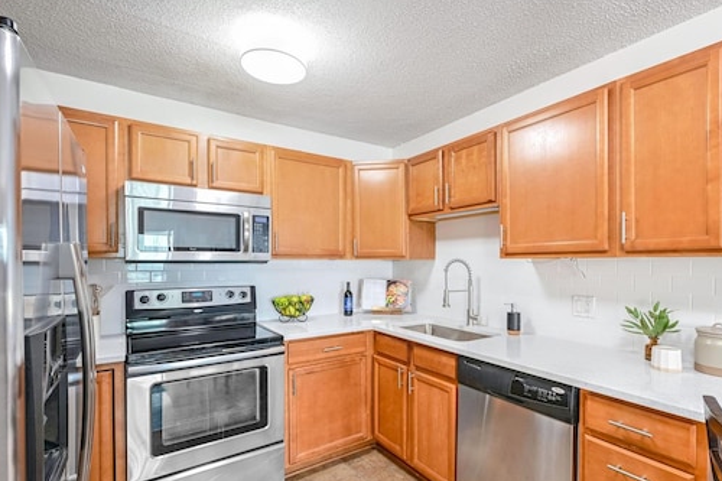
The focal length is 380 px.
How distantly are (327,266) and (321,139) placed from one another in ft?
3.49

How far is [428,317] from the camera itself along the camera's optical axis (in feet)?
9.77

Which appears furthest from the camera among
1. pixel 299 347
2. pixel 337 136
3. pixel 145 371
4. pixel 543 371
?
pixel 337 136

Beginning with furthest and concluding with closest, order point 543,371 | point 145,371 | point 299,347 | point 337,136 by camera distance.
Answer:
point 337,136
point 299,347
point 145,371
point 543,371

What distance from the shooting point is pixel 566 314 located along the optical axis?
2.06 meters

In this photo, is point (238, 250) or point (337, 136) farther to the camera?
point (337, 136)

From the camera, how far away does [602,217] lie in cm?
162

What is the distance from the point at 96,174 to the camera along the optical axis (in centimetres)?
221

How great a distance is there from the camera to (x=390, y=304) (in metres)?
3.16

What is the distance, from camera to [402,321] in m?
2.80

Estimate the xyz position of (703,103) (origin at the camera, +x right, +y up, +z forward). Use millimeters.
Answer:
(1275, 505, 1325)

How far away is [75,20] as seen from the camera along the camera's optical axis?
1870mm

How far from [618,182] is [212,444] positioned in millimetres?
2369

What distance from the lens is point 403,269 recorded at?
3.42 m

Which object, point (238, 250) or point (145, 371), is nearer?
point (145, 371)

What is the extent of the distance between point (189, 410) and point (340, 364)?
89 centimetres

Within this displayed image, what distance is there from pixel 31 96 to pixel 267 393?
1.80m

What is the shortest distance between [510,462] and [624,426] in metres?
0.58

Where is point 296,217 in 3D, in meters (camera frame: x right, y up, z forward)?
(-0.44, 0.15, 2.74)

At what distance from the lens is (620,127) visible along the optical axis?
1577 millimetres

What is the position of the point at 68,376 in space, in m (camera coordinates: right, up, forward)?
(-0.77, -0.37, 1.05)

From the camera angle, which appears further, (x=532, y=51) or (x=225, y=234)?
(x=225, y=234)

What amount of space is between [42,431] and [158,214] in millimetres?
1591
